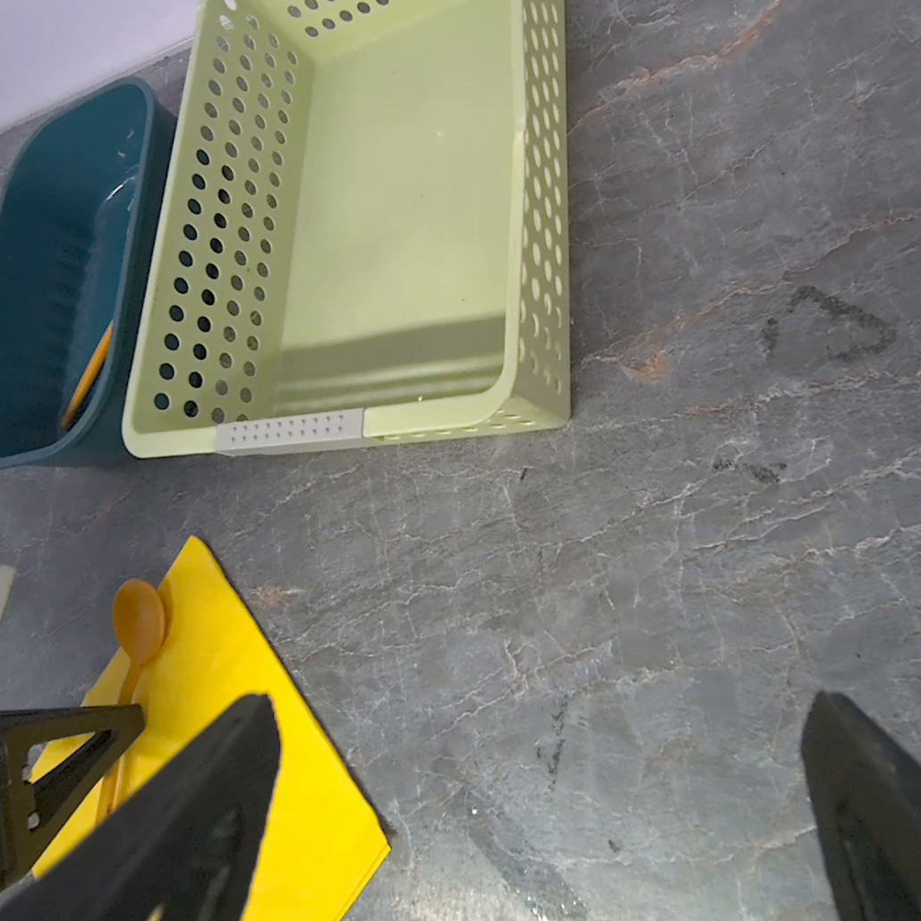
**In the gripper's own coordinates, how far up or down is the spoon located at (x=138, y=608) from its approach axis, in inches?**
7.4 in down

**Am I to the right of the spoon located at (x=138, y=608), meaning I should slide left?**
Yes

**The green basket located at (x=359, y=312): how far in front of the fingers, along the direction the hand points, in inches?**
About 10.7 in

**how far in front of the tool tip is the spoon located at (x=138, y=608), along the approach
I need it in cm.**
About 20.8 cm

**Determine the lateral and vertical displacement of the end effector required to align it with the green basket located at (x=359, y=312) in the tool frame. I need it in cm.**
10.1 cm left; 3.6 cm down

